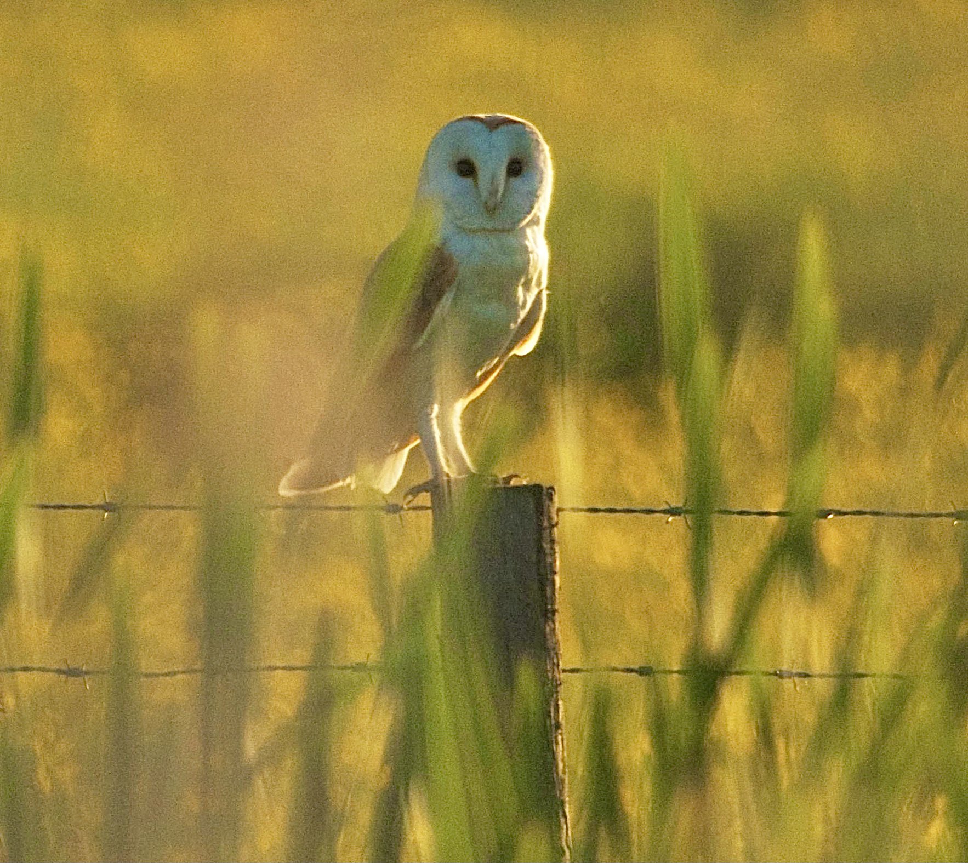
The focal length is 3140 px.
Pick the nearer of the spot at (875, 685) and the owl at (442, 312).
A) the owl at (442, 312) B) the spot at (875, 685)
B)
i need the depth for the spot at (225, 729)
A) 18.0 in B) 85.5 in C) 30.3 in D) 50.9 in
D)
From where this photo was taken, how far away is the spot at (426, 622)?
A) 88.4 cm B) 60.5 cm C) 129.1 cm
C)
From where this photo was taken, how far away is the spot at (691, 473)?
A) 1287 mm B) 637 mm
A)
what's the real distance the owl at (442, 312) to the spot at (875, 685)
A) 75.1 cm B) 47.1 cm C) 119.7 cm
C)
